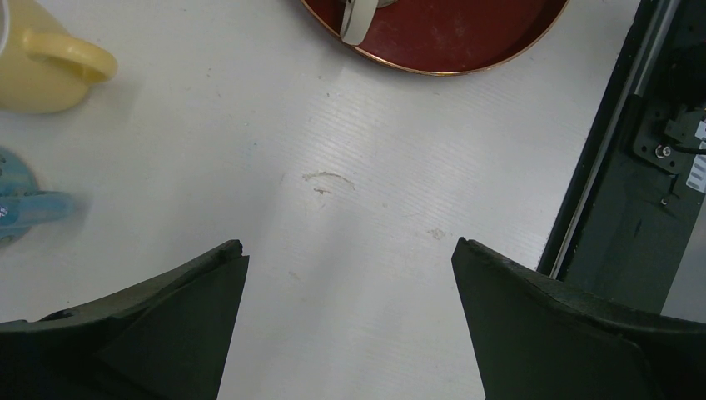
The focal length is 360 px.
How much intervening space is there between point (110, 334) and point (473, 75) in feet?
1.16

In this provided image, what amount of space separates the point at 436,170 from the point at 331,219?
0.11 m

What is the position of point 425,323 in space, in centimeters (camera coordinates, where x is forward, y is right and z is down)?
(34.9, 7.0, 11.1)

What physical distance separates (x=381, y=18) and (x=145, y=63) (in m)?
0.21

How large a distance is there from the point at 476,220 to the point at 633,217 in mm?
187

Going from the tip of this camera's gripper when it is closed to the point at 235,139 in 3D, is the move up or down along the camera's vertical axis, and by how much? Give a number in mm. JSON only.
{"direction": "up", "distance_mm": 78}

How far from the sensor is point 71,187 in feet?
0.96

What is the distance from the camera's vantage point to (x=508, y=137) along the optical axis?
352mm

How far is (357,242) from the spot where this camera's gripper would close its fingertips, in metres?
0.18

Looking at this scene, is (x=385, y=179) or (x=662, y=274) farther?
(x=662, y=274)

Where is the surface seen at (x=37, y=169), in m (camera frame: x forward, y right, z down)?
(0.287, -0.255, -0.032)

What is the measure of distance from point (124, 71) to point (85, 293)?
0.19 metres

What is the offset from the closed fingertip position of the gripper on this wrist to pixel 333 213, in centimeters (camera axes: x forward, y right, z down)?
(17.9, -1.7, -1.4)

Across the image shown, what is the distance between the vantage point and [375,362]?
13.49 inches

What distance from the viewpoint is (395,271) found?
34.1 centimetres

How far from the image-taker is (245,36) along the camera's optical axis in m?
0.31

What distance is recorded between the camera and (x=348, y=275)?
1.096 ft

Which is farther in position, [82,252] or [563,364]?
[82,252]

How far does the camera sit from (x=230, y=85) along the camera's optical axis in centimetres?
30.8

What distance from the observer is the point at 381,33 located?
0.32m

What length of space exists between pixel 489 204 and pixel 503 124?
8.0 centimetres

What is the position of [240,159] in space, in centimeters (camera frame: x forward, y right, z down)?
(31.3, -9.8, -4.3)

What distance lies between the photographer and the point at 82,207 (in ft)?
0.97

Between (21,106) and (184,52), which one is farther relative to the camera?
(184,52)

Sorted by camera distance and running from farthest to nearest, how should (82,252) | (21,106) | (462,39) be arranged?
(462,39) > (82,252) > (21,106)

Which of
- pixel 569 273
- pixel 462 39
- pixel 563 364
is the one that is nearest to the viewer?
pixel 563 364

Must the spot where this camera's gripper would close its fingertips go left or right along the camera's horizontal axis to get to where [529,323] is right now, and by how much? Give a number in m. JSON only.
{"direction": "right", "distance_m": 0.045}
